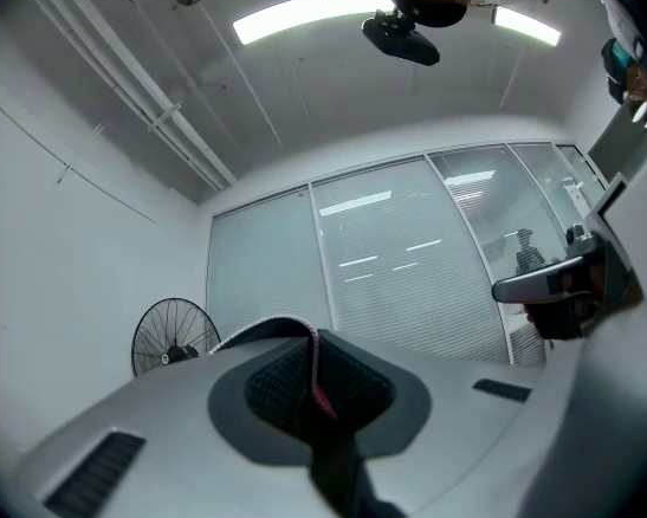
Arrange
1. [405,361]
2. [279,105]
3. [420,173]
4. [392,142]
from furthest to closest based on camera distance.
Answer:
1. [279,105]
2. [392,142]
3. [420,173]
4. [405,361]

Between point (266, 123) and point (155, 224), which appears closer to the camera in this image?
point (155, 224)

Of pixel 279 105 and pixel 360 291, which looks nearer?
pixel 360 291

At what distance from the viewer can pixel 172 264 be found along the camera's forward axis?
1.195 m

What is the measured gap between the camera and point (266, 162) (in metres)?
1.637

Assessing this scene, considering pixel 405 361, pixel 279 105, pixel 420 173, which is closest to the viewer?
pixel 405 361

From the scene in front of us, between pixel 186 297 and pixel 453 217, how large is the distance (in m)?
2.185

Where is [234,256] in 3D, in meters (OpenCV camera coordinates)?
(-0.726, -0.019, 1.359)

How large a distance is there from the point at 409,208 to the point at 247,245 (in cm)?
127.7

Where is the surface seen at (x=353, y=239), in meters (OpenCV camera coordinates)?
(0.205, -0.134, 1.220)

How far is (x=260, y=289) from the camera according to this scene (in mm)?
1229

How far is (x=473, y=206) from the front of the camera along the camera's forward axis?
1094 millimetres

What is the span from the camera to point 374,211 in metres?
1.252

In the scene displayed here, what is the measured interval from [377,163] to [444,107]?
1.394 metres

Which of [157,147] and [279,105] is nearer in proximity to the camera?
[157,147]

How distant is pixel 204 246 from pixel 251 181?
0.783 metres

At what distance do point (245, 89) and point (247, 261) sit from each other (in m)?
1.871

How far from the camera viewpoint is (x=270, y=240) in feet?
4.403

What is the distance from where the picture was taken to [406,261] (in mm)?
1100

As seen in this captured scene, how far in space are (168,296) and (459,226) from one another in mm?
2208

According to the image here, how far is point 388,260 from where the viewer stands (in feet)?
3.701

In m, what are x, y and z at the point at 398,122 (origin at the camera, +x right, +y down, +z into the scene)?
(0.797, -1.397, 1.496)

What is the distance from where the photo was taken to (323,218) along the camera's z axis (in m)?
1.317
